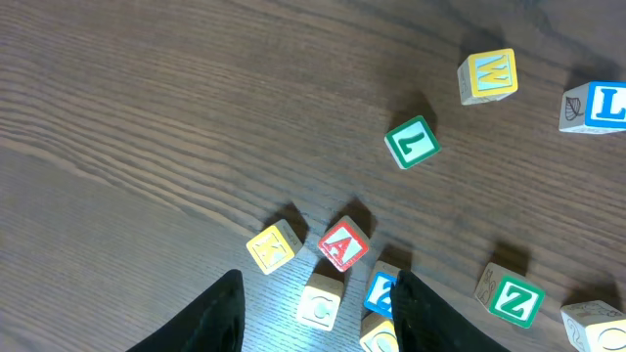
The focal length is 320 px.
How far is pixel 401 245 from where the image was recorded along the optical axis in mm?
262

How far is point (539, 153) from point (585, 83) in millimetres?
60

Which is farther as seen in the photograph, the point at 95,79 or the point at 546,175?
the point at 95,79

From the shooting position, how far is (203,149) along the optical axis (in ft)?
0.95

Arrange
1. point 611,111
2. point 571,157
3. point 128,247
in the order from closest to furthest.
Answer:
point 611,111 < point 571,157 < point 128,247

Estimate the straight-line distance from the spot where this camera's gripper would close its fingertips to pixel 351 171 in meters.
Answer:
0.18

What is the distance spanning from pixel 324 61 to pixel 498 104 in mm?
144

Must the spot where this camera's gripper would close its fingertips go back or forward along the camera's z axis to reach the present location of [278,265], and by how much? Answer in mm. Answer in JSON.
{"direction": "forward", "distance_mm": 155}

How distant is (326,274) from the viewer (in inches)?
10.79

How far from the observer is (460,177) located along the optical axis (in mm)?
253

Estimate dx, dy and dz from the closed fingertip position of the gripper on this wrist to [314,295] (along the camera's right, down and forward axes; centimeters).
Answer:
(0.0, 5.8, 15.0)

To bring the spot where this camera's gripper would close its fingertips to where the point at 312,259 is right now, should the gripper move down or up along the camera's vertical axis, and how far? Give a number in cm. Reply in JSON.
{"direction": "down", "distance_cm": 3.8}

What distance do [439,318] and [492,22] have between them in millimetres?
260

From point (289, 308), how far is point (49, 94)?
0.32 metres

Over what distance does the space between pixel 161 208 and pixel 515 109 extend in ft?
1.04

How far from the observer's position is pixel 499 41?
24.5 cm

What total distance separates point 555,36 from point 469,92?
0.09 m

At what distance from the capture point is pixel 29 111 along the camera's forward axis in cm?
32.3

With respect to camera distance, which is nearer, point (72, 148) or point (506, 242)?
point (506, 242)

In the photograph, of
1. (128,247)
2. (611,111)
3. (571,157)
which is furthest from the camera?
(128,247)

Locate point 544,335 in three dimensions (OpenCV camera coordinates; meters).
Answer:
(0.179, 0.125, 0.246)

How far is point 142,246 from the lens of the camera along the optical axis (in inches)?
12.00

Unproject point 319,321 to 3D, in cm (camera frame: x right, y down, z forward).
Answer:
(0.3, 11.2, 24.5)

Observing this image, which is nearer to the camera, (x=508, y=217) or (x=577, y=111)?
(x=577, y=111)

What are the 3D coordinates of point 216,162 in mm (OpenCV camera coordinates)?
(-90, -13, 289)

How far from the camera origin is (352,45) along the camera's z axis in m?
0.27

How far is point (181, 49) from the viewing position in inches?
11.50
